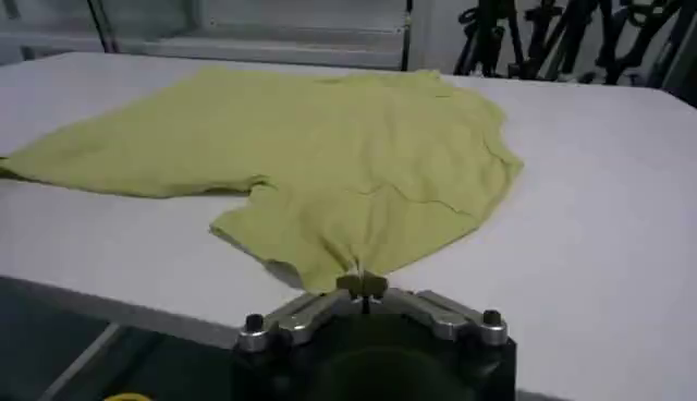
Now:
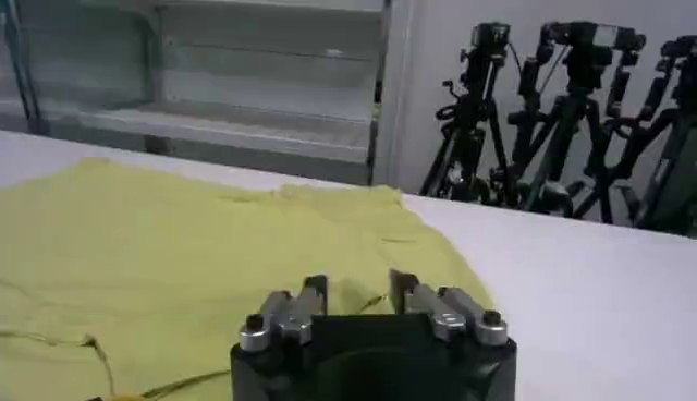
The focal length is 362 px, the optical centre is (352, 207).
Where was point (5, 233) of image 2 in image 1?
[198, 105]
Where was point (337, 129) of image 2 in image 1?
[368, 39]
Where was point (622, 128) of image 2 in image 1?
[636, 15]
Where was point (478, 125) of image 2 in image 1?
[498, 23]
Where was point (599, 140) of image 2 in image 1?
[611, 31]
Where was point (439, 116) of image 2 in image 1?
[461, 19]
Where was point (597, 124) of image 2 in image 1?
[610, 15]
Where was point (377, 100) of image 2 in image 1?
[409, 9]
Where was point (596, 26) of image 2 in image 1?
out of view
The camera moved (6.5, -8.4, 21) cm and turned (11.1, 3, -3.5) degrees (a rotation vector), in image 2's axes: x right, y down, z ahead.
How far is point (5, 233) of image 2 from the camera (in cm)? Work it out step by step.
In image 1: (198, 105)
Lens distortion: small
Without the rotation = (198, 105) rotated by (-11.1, -3, 3.5) degrees = (186, 167)
Parallax in x = 186 − 5 = 181 px
Pixels from centre = 186 − 352 = -166 px
Depth = (focal length × move right − pixels from centre × move ahead) / parallax = (362 × 6.5 − (-166) × 21) / 181 = (2353 − (-3486)) / 181 = 5839 / 181 = 32.3 cm
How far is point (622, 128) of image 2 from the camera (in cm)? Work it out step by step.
In image 1: (636, 15)
Lens distortion: small
Without the rotation = (636, 15) rotated by (-11.1, -3, 3.5) degrees = (596, 117)
Parallax in x = 596 − 622 = -26 px
Pixels from centre = 596 − 352 = 244 px
Depth = (focal length × move right − pixels from centre × move ahead) / parallax = (362 × 6.5 − 244 × 21) / (-26) = (2353 − 5124) / (-26) = -2771 / (-26) = 106.6 cm
